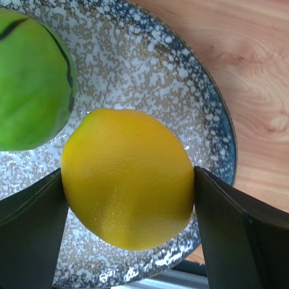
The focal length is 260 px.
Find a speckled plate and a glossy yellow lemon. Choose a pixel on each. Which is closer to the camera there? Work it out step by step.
Speckled plate: pixel (160, 72), depth: about 18.4 cm
Glossy yellow lemon: pixel (127, 175), depth: about 11.6 cm
Compare the depths: 11.6 < 18.4
Closer to the camera: glossy yellow lemon
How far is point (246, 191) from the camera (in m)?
0.23
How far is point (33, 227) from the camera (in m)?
0.10
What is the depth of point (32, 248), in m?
0.10
